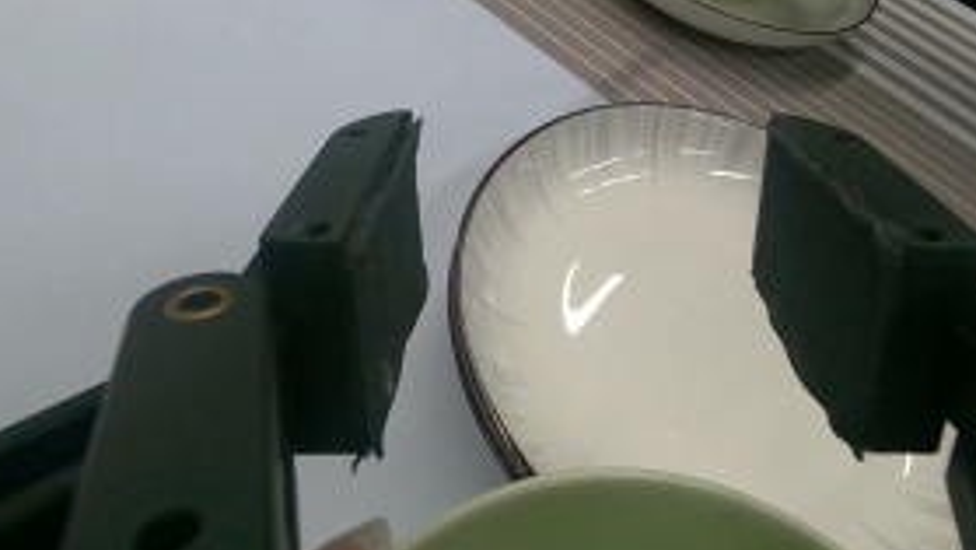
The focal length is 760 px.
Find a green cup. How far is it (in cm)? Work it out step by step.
Pixel: (596, 537)
Endpoints: (418, 537), (820, 537)
Apparent size = 820 - 418 = 402 px
Physical size ~ 6.9 cm
Depth = focal length * physical size / apparent size = 760 * 6.9 / 402 = 13.0 cm
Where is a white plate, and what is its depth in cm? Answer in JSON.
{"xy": [827, 1], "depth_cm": 42.1}
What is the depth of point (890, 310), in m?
0.076
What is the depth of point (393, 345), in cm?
9.1
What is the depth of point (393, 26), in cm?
33.9
